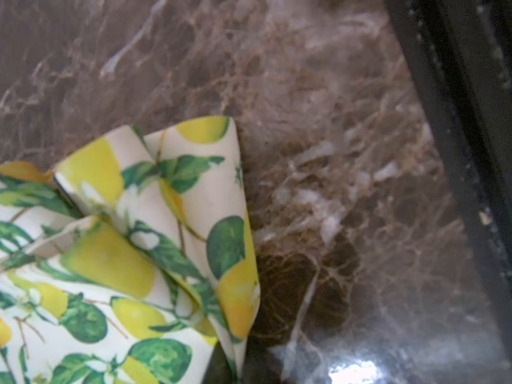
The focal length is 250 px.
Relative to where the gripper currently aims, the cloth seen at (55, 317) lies 7.5 centimetres to the left and 0.2 centimetres up.
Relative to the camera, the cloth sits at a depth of 10.5 centimetres.
